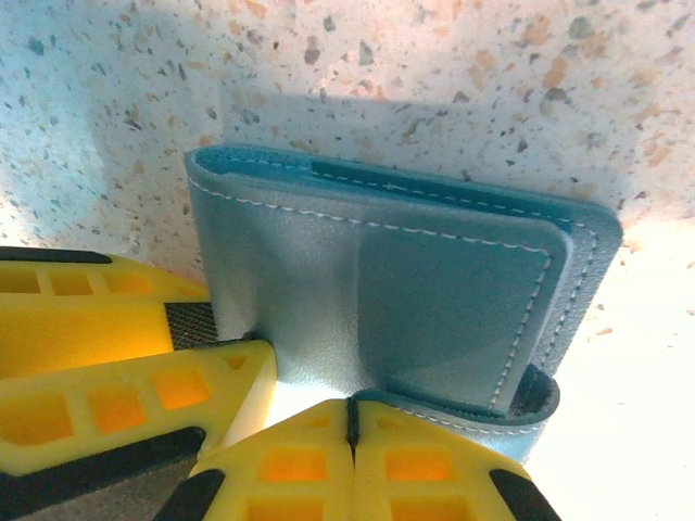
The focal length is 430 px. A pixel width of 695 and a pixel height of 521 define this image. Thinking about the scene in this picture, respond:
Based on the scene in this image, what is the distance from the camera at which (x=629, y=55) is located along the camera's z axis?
6.2 centimetres

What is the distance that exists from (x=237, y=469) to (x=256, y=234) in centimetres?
4.0

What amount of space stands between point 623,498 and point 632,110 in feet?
0.361

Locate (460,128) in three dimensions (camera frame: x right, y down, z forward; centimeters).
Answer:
(2.0, -2.4, 7.5)

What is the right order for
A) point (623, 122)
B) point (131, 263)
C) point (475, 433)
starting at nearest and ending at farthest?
point (623, 122) < point (475, 433) < point (131, 263)

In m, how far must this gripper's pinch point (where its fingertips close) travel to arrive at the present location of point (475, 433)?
0.025

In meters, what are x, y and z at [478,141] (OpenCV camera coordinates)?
(0.023, -0.022, 0.076)

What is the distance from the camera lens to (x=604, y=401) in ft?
0.332

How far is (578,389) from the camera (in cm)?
10.1

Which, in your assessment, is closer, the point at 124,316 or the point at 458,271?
the point at 458,271

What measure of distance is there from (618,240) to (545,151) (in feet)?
0.067

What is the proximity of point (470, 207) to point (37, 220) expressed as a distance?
0.400 ft

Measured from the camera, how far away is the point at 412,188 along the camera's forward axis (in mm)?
81

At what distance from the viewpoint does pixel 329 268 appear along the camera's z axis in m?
0.080

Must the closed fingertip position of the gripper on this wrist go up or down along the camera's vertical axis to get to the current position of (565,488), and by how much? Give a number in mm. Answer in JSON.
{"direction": "down", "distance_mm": 32}

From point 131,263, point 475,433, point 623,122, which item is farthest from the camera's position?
point 131,263

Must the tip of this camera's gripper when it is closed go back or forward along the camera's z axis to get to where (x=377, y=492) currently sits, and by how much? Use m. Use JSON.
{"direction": "back", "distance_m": 0.035}

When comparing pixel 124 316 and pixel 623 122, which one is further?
pixel 124 316

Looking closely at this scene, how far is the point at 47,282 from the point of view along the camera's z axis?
9.2cm

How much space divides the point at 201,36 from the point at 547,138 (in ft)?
0.215

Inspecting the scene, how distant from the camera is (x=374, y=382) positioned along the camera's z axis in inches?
3.63

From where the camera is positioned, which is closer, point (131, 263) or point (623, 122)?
point (623, 122)

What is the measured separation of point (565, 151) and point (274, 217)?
52 millimetres

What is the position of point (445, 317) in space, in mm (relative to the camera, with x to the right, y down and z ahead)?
(18, 10, 78)

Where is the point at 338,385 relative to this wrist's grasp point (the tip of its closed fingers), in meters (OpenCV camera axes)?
(-0.004, -0.007, 0.004)

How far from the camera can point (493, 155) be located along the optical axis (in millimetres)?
76

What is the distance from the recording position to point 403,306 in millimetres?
79
